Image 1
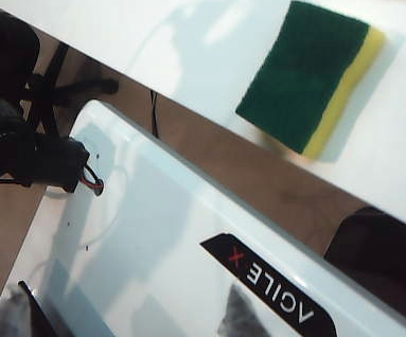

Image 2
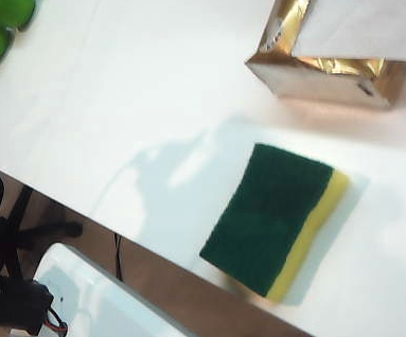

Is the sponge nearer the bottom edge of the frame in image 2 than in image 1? yes
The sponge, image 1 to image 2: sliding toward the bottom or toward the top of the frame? toward the bottom
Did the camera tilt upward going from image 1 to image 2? yes
